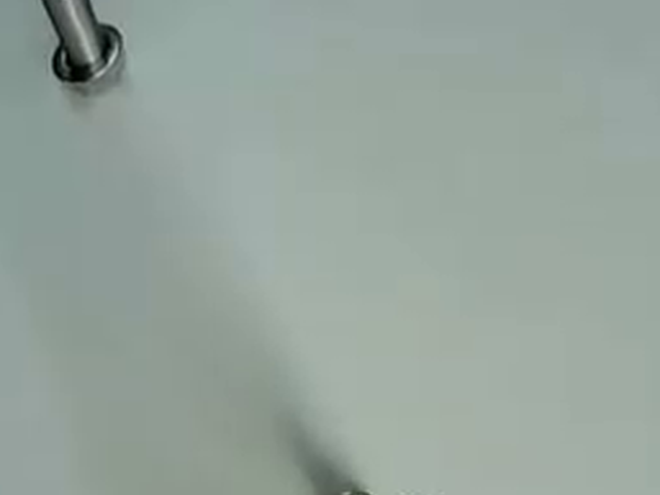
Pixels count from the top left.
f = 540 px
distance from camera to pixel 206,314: 8 in.
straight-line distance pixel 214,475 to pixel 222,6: 9 in.
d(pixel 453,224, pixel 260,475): 5 in.
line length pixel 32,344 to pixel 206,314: 3 in.
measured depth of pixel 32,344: 8 in.
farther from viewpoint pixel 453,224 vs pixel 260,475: Pixel 453,224.
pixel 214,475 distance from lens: 8 in.
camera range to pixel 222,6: 10 in.
